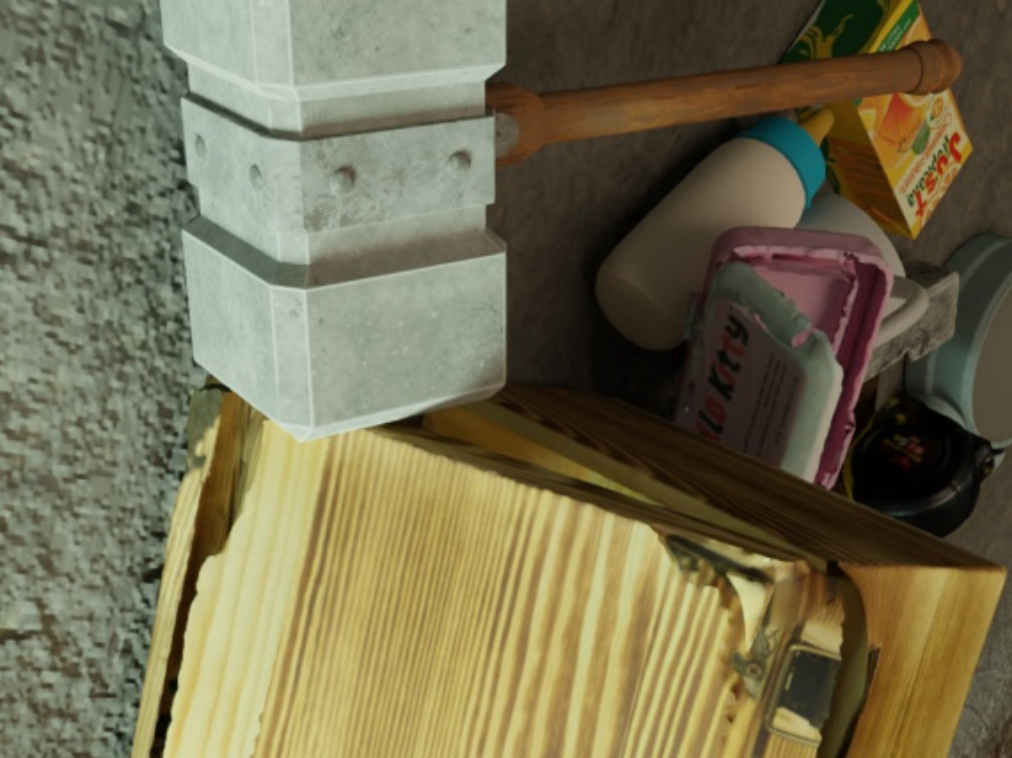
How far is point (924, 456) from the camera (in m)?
0.813
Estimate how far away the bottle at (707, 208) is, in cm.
71.6
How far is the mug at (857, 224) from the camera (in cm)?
74.4
